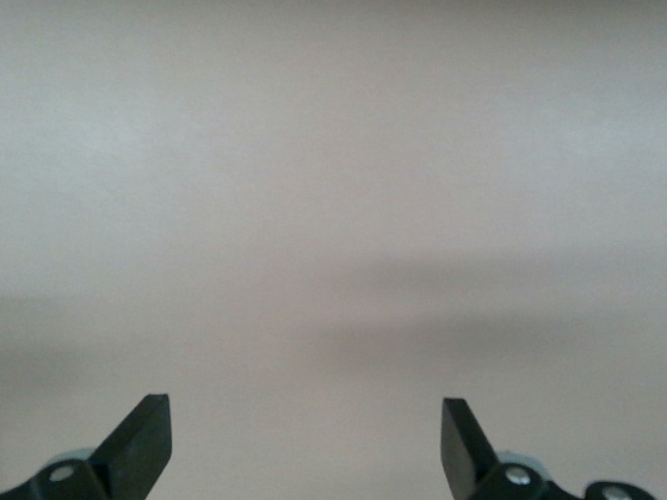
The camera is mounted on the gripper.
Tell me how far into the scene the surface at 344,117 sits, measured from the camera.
about 46.2 centimetres
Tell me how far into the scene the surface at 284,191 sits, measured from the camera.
about 46.7 centimetres
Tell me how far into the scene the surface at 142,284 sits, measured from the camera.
about 47.0 centimetres
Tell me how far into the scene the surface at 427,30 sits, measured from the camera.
about 45.7 centimetres
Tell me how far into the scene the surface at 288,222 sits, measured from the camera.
about 47.1 centimetres
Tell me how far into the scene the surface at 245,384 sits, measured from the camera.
about 48.7 centimetres
